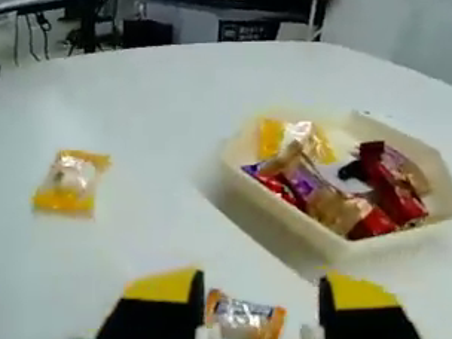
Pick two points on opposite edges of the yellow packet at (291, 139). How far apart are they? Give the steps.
Actual span ~ 6.7 cm
Edge pixels: (257, 139), (327, 141)
Apparent span = sqrt((327 - 257)**2 + (141 - 139)**2) = 70 px
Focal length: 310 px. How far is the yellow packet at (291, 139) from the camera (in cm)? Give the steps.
Depth = focal length * actual span / apparent span = 310 * 6.7 / 70 = 29.7 cm
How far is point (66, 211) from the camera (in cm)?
18.3
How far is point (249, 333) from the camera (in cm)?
12.7
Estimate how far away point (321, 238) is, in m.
0.17
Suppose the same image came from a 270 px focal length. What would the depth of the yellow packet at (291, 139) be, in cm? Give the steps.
Depth = focal length * actual span / apparent span = 270 * 6.7 / 70 = 25.8 cm
